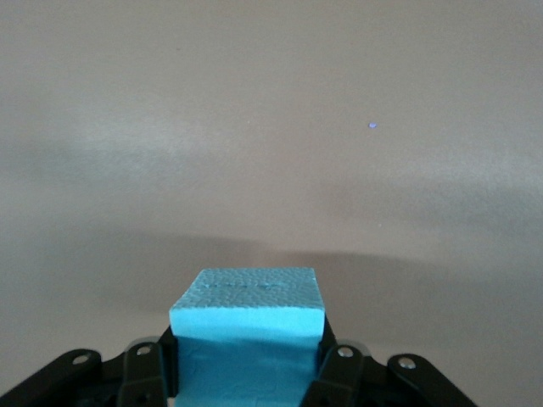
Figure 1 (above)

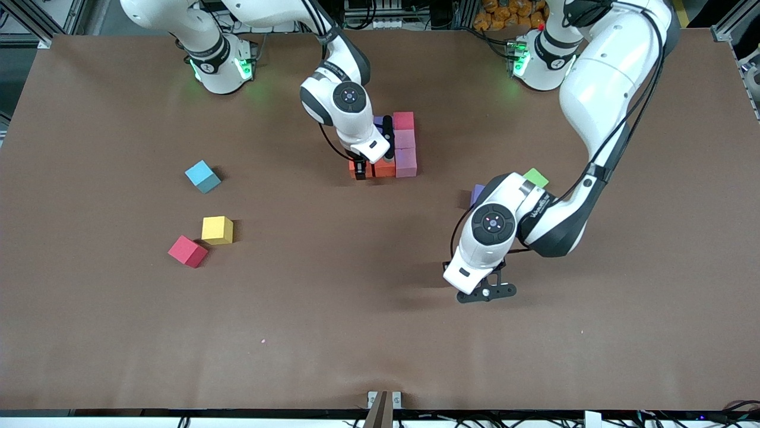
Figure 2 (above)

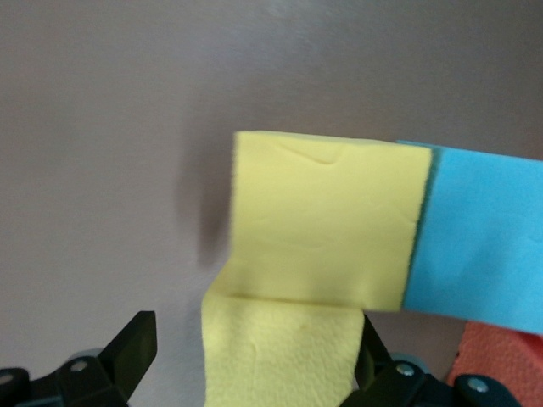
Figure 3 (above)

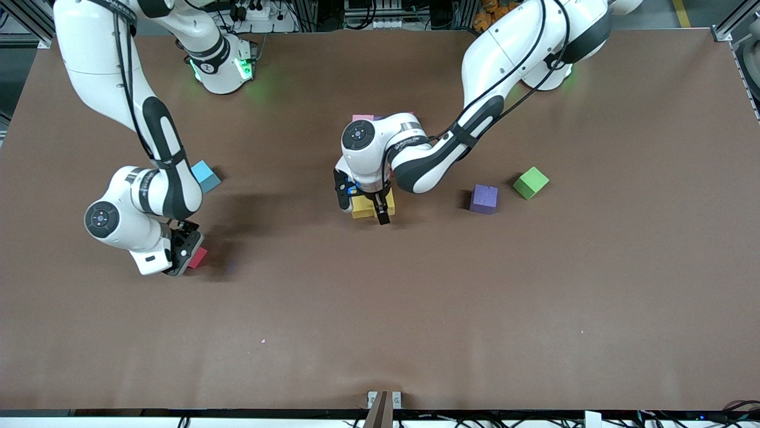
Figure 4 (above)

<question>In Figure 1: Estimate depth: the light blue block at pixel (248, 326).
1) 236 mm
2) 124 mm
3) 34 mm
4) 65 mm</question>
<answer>2) 124 mm</answer>
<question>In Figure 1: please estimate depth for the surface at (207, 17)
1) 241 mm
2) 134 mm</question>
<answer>1) 241 mm</answer>
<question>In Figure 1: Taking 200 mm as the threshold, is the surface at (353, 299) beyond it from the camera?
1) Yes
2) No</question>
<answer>1) Yes</answer>
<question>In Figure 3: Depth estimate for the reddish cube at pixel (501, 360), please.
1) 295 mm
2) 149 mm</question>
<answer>2) 149 mm</answer>
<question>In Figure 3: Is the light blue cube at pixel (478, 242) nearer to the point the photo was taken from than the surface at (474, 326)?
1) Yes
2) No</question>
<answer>1) Yes</answer>
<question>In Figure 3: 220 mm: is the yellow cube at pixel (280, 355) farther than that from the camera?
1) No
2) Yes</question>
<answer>1) No</answer>
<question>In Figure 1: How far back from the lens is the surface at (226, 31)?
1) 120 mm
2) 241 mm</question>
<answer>2) 241 mm</answer>
